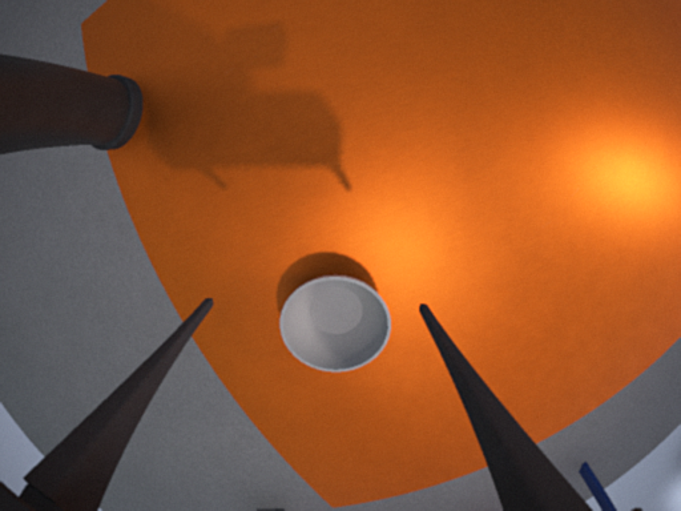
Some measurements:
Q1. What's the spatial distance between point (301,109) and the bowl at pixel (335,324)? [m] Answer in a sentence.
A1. The 3D distance between point (301,109) and the bowl at pixel (335,324) comes to 0.226 metres.

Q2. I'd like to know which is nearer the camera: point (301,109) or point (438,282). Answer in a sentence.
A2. Out of point (301,109) and point (438,282), closest to the camera is point (301,109).

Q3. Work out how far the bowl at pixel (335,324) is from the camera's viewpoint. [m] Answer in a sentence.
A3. The bowl at pixel (335,324) is at a depth of 0.323 metres.

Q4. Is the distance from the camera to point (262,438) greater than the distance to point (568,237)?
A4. yes

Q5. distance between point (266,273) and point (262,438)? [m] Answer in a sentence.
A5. Between point (266,273) and point (262,438), the distance is 1.331 metres.

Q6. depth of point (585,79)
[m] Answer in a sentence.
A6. The image puts point (585,79) at a depth of 0.236 metres.

